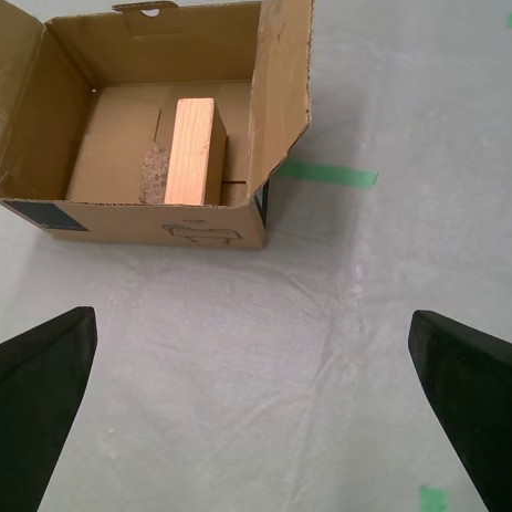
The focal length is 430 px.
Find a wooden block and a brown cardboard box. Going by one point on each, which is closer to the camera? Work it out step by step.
Wooden block: at (200, 133), depth ≈ 37.8 cm
Brown cardboard box: at (48, 113), depth ≈ 42.6 cm
Depths: 37.8 < 42.6
Closer to the camera: wooden block
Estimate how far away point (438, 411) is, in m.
0.095
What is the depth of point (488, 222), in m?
0.366
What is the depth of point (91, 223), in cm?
38.5
